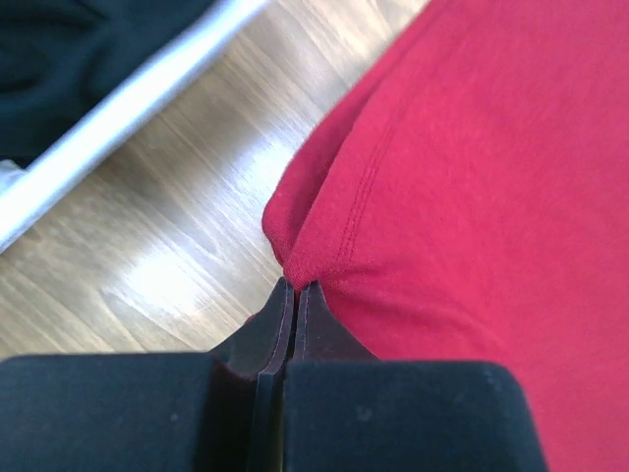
camera depth of the spot at (463, 158) = 27.7 cm
camera-nearest of the spot at (192, 137) and the spot at (100, 49) = The spot at (100, 49)
range to the spot at (572, 332) = 29.2 cm
estimated 3D distance, the spot at (567, 168) to the spot at (463, 158) = 8.6 cm
lens-to-spot at (222, 96) distance = 26.5 cm
